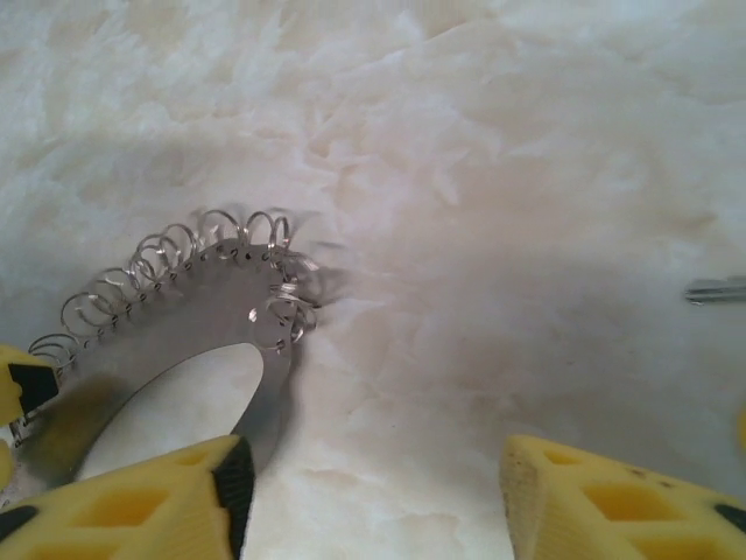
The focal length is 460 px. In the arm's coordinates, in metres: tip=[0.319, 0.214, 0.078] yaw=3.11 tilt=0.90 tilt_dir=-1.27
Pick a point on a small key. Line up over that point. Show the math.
Small key: pixel (701, 292)
Where the gripper would land: (452, 462)
Offset right in the image ≈ 0.082 m
Offset up in the image ≈ 0.049 m
Image right, in the arm's axes = (cos(yaw), sin(yaw)) = (cos(3.11), sin(3.11)) = (-1.000, 0.032)
Image up, in the arm's axes = (-sin(yaw), cos(yaw)) = (-0.032, -1.000)
Move = offset right × image right + offset up × image up = 0.082 × (-1.000, 0.032) + 0.049 × (-0.032, -1.000) = (-0.084, -0.046) m
Goal = tip + move = (0.319, 0.214) + (-0.084, -0.046) = (0.235, 0.168) m
Distance to move = √((-0.084)² + (-0.046)²) = 0.096 m
Lined up to begin with (within 0.02 m)? 0.096 ≥ 0.02, so no
